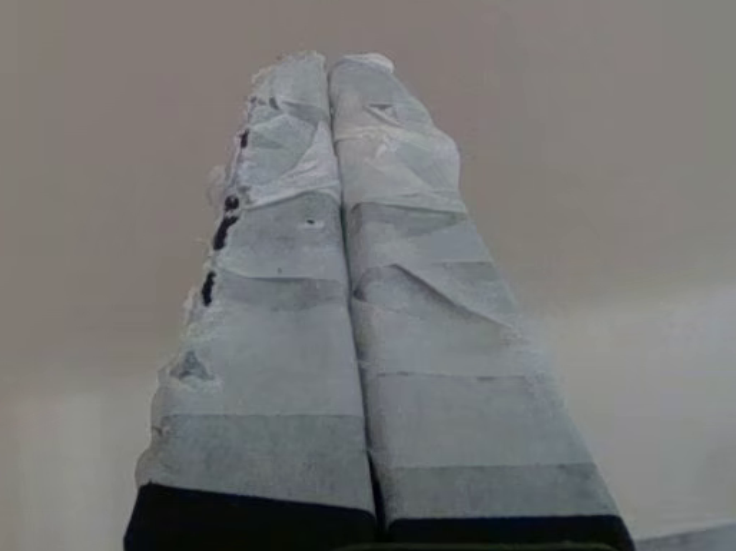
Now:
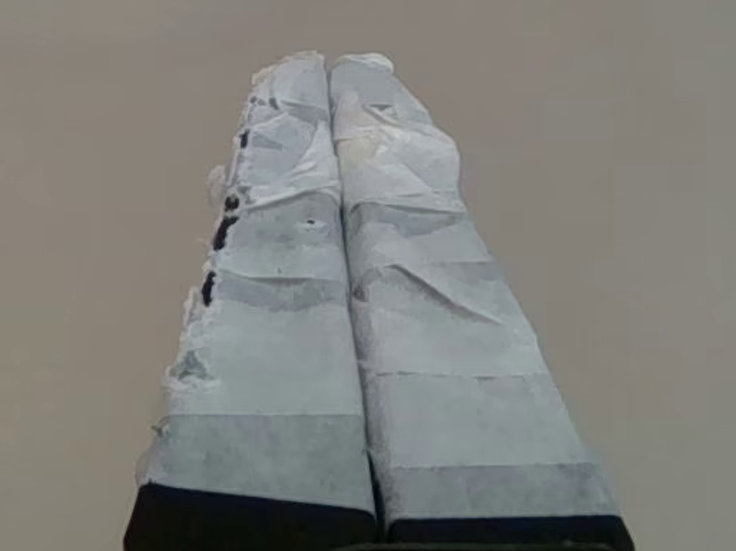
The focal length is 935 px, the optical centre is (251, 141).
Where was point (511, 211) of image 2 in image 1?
out of view
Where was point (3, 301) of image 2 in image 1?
out of view
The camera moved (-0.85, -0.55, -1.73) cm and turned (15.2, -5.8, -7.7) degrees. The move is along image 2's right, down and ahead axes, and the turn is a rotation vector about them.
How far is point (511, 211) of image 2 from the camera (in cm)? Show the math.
Match in image 1: out of view, so can't triangulate
Depth by eye ~ 26.3 cm
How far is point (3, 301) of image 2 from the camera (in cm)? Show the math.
Match in image 1: out of view, so can't triangulate
Depth by eye ~ 25.3 cm
